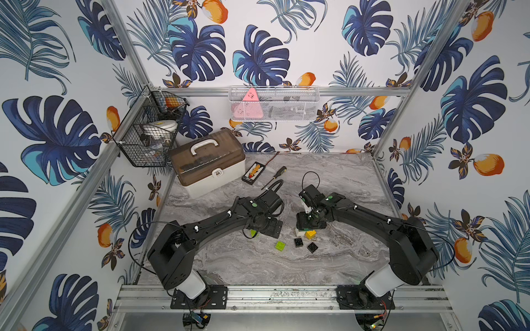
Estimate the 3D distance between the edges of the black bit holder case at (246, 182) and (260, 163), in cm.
13.4
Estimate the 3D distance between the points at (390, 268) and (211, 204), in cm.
77.5
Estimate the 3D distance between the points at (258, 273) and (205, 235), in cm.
43.8
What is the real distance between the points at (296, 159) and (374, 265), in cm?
64.6
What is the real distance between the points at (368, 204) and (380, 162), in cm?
36.4
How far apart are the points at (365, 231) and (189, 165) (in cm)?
71.7
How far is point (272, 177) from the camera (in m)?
1.115
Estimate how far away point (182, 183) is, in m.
0.921
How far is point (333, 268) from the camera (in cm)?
83.3
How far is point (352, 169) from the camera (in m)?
1.156
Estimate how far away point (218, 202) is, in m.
1.026
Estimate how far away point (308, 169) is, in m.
1.165
